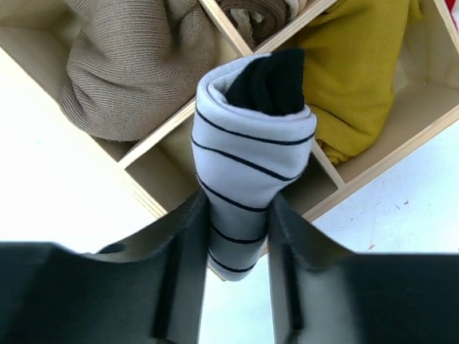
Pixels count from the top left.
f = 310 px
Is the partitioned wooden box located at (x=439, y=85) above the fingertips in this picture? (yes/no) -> yes
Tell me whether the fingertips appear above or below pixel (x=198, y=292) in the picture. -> above
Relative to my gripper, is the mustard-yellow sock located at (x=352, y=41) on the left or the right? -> right
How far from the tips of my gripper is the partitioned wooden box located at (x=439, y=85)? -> approx. 10.8 centimetres
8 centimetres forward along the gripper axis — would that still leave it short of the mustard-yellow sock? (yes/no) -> no
